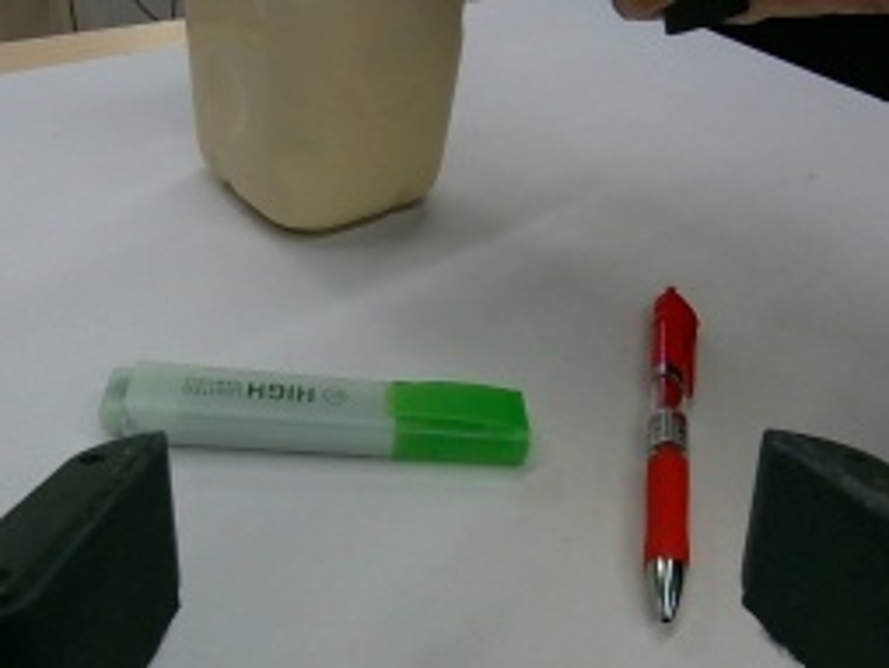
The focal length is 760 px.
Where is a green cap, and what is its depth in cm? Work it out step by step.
Location: (460, 421)
Opposite edges: (397, 423), (526, 423)
Apparent size = 526 - 397 = 129 px
Real size: about 3.8 cm
Depth = focal length * real size / apparent size = 760 * 3.8 / 129 = 22.4 cm
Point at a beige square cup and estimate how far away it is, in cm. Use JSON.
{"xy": [323, 75], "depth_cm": 24.8}
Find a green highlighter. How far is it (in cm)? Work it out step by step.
Location: (225, 410)
Opposite edges: (103, 399), (525, 427)
Apparent size = sqrt((525 - 103)^2 + (427 - 399)^2) = 423 px
Real size: about 12.0 cm
Depth = focal length * real size / apparent size = 760 * 12.0 / 423 = 21.6 cm
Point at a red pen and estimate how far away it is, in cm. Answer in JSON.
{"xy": [673, 316], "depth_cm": 27.4}
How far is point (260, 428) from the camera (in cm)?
21.3
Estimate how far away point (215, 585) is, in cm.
18.7
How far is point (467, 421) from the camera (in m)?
0.220
